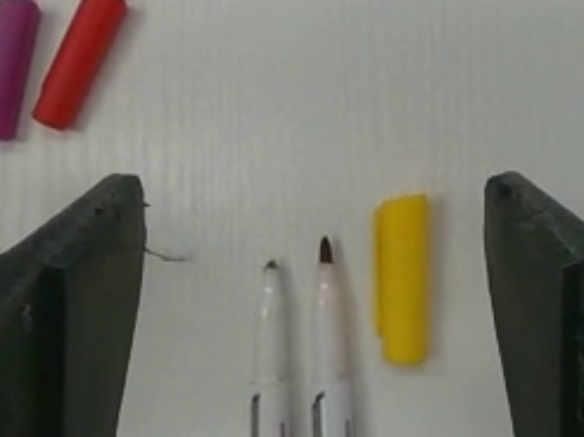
Q1. Counting pixel columns from the left edge, does the stubby yellow cap @ (400, 279) come before the middle column?
A1. No.

Q2. After releasing the stubby yellow cap @ (400, 279), which way in the camera image should the wrist move to get to the red cap @ (79, 55), right or left?
A2. Left.

